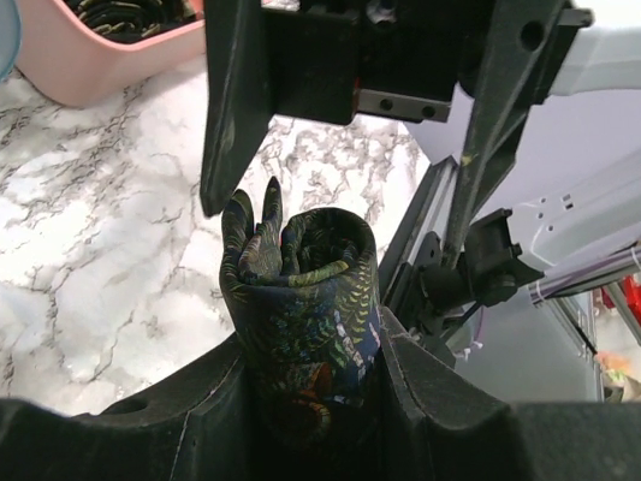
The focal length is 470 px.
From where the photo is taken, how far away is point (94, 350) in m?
0.30

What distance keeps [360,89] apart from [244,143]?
0.204 ft

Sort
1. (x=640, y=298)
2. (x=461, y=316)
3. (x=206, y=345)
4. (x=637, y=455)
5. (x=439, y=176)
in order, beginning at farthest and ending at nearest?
(x=640, y=298) → (x=439, y=176) → (x=461, y=316) → (x=206, y=345) → (x=637, y=455)

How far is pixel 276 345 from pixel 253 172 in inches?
15.14

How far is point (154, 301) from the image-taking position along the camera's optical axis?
34.1 cm

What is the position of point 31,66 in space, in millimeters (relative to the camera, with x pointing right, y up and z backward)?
(-192, 116, -325)

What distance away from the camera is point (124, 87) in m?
0.39

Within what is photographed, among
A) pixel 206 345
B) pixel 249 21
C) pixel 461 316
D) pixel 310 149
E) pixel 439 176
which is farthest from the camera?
pixel 439 176

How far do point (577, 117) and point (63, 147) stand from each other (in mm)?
684

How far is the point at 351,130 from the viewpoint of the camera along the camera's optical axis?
62.5 centimetres

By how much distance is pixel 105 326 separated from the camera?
310 millimetres

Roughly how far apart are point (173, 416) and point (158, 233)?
1.044 ft

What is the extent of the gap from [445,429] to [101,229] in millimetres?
338

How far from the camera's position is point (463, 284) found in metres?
0.54

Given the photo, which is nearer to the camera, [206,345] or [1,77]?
[1,77]

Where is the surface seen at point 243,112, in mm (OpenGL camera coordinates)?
(-31, 51, -191)

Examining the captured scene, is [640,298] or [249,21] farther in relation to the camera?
[640,298]

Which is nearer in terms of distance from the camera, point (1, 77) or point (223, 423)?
point (223, 423)

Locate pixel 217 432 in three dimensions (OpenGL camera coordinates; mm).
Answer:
(-15, -27, -67)

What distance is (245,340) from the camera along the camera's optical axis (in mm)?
95

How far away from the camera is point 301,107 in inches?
8.94

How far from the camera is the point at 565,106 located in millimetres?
697

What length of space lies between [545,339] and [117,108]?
77.4cm
